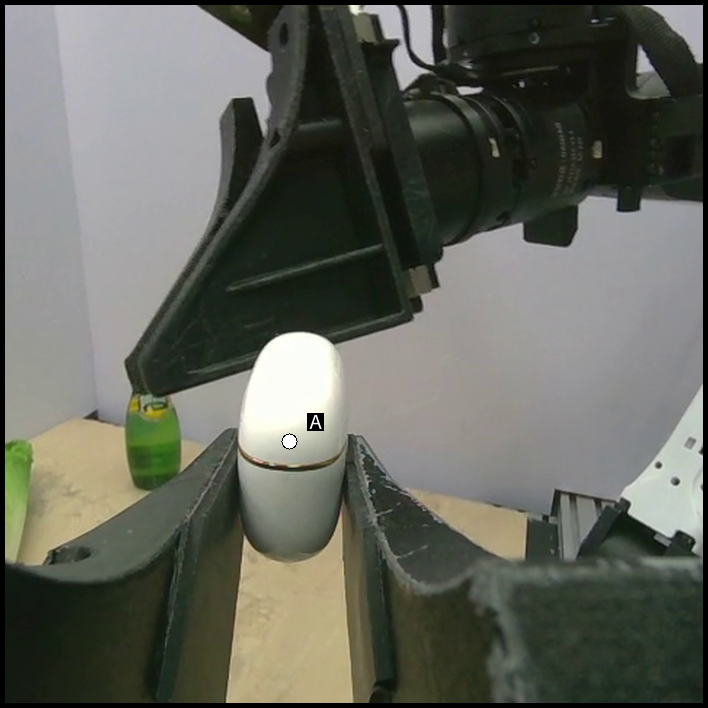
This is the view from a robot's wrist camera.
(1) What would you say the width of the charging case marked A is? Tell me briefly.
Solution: The real-world width of the charging case marked A is close to 0.9 inches.
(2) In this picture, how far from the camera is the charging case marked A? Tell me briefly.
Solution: The camera sees the charging case marked A at a depth of 4.2 inches.
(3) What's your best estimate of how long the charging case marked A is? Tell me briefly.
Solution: The overall length of the charging case marked A works out to 1.9 inches.
